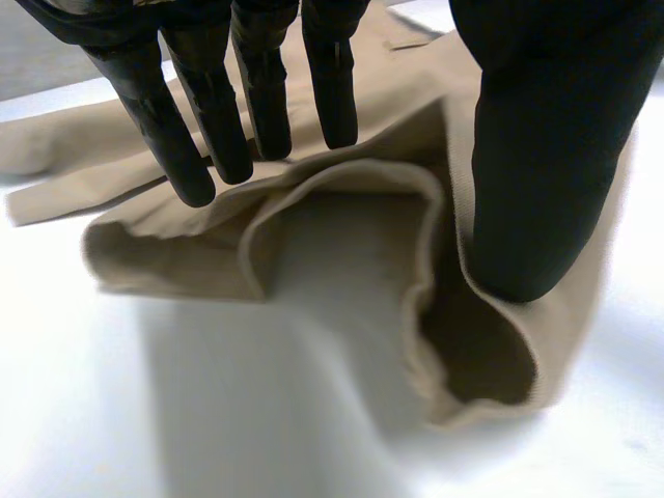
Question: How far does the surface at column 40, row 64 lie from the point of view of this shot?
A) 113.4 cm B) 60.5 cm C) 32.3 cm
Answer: B)

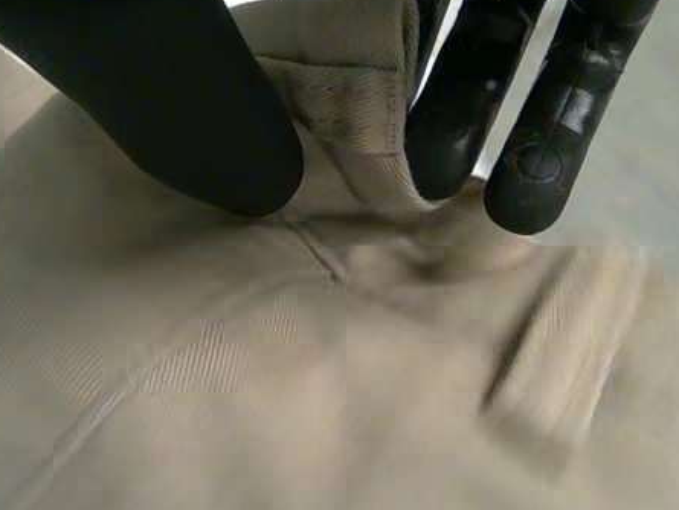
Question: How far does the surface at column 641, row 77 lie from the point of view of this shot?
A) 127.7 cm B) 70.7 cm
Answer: B)

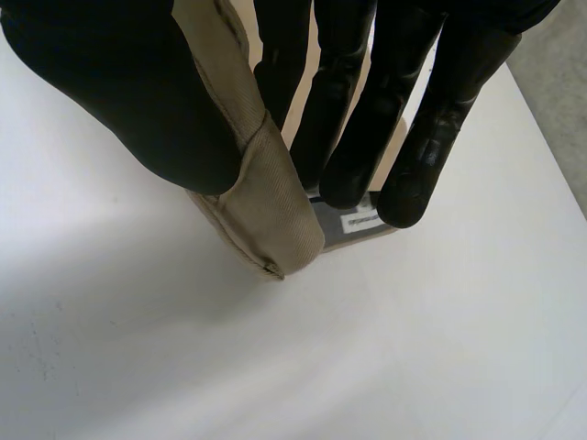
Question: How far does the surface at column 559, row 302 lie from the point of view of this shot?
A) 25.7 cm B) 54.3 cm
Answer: B)

